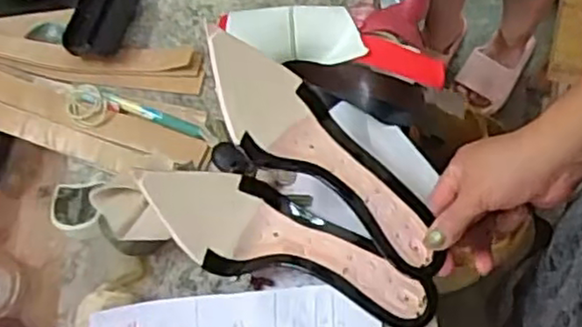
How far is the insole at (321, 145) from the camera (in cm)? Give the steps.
Edges: (210, 60), (444, 259)
Actual span ≈ 23.5 cm
Span in pixels = √((444 - 210)² + (259 - 60)²) = 307 px
Focal length ≈ 690 px
Depth = focal length · actual span / span in pixels = 690 · 23.5 / 307 = 52.8 cm
